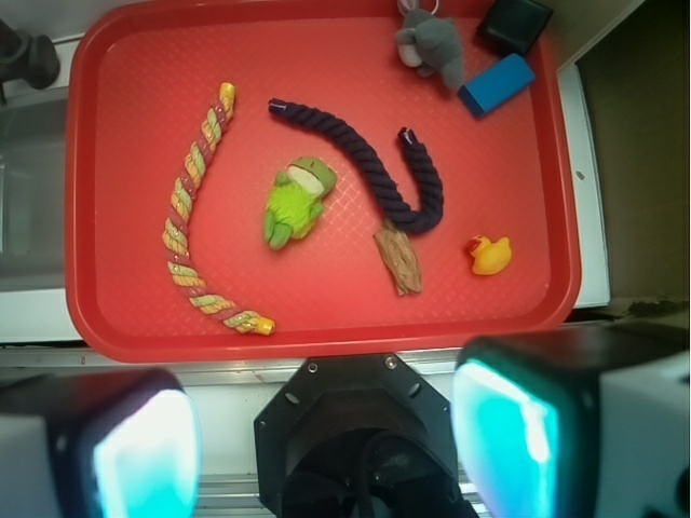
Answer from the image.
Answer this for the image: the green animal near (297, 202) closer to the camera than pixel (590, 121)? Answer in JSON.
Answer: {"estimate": true}
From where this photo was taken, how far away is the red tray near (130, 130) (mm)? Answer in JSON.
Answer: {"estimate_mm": 288}
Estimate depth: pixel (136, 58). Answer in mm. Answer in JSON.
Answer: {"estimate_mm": 291}
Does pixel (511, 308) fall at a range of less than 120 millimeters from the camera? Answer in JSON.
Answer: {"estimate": false}
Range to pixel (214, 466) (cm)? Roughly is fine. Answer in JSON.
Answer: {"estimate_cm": 28}
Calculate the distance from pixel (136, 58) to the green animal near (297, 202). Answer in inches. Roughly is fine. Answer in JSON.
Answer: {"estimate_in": 8}
